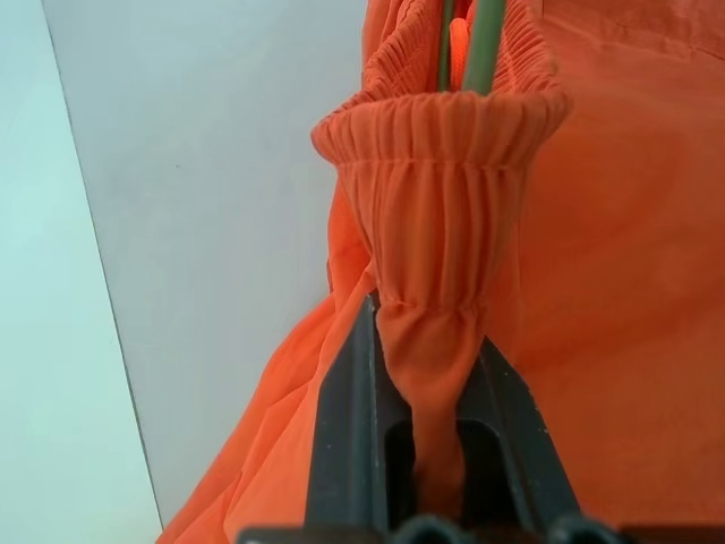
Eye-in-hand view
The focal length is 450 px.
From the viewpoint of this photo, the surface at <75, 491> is 31.1cm away.
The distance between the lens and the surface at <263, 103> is 33.3cm.
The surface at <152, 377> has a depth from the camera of 30.6cm.
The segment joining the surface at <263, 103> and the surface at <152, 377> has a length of 21.3cm.
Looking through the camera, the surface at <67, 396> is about 33.1cm away.
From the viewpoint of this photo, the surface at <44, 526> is 31.2cm away.
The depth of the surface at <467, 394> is 6.3cm.
